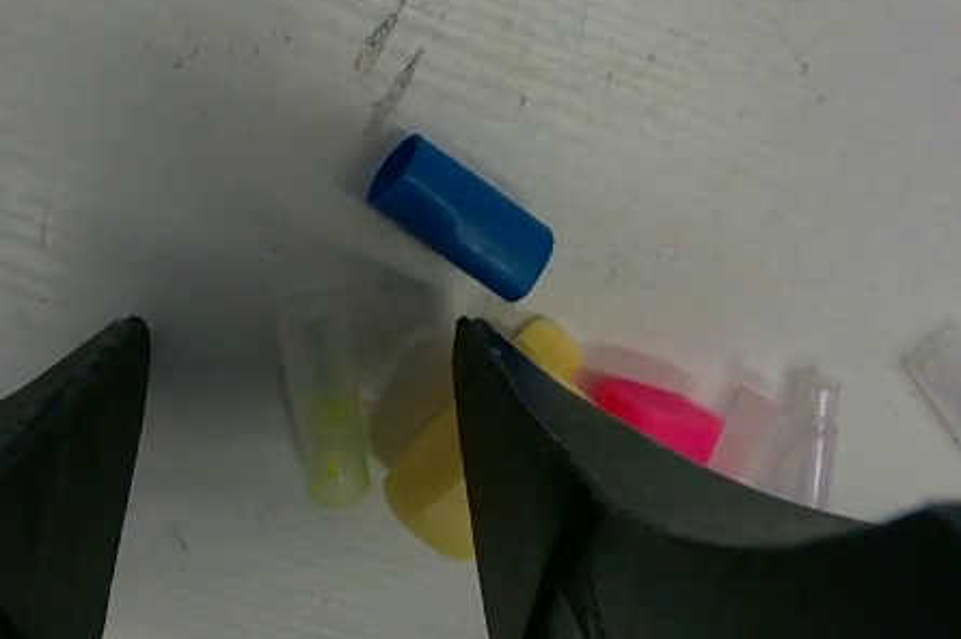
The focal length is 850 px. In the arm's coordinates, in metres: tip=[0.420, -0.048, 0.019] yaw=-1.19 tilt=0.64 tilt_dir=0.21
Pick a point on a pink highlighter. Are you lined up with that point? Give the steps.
Pink highlighter: at (659, 413)
Where the gripper would land if lowered vertically: (309, 325)
Gap right in the picture ≈ 0.064 m
Gap up in the picture ≈ -0.017 m
Picture right, in the arm's axes = (cos(yaw), sin(yaw)) = (cos(-1.19), sin(-1.19)) = (0.372, -0.928)
Picture up, in the arm's axes = (-sin(yaw), cos(yaw)) = (0.928, 0.372)
Move = gap right × picture right + gap up × picture up = 0.064 × (0.372, -0.928) + (-0.017) × (0.928, 0.372) = (0.008, -0.066) m
Target = tip + move = (0.420, -0.048) + (0.008, -0.066) = (0.428, -0.114) m
Distance to move = √(0.008² + (-0.066)²) = 0.066 m
Lined up (within 0.02 m)? 0.066 ≥ 0.02, so no
